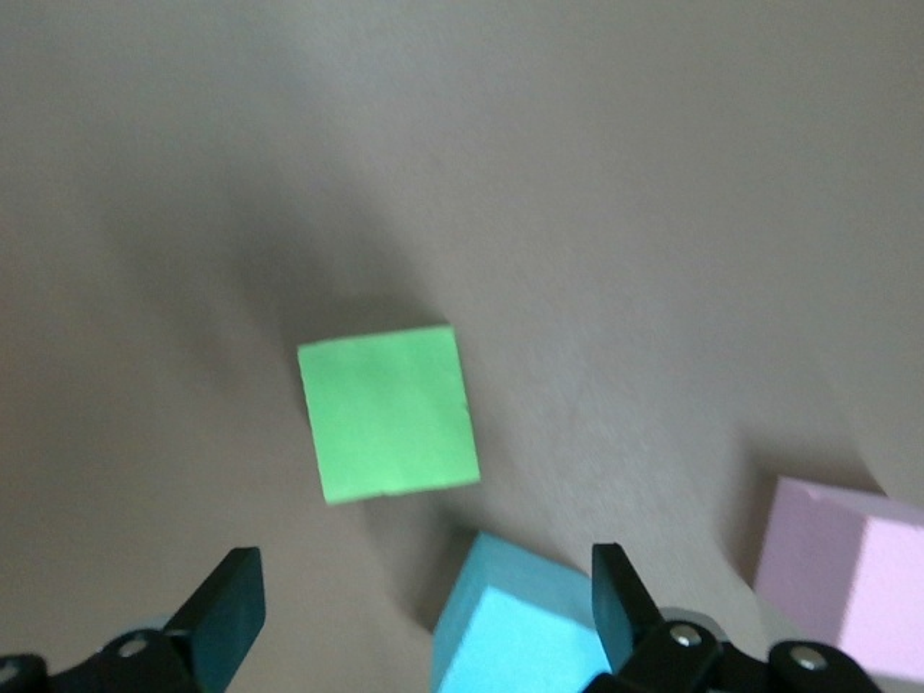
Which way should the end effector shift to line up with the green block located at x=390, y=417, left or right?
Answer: left
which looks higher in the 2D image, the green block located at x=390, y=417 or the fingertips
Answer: The green block located at x=390, y=417
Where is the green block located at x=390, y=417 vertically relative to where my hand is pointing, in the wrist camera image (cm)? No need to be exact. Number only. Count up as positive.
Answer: 3
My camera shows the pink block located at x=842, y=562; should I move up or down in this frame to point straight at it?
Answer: down
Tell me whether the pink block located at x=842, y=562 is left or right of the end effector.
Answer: right
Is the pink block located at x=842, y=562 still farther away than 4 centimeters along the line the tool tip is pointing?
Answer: Yep
